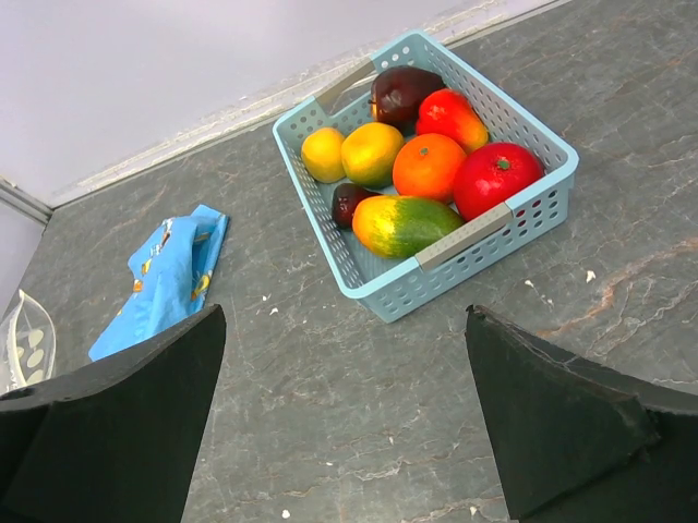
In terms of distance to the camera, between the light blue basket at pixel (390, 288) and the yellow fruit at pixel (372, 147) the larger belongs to the yellow fruit.
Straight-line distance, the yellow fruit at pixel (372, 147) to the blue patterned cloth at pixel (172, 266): 28 cm.
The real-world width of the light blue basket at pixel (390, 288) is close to 21 cm.
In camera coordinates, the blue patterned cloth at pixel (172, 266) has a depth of 52 cm.
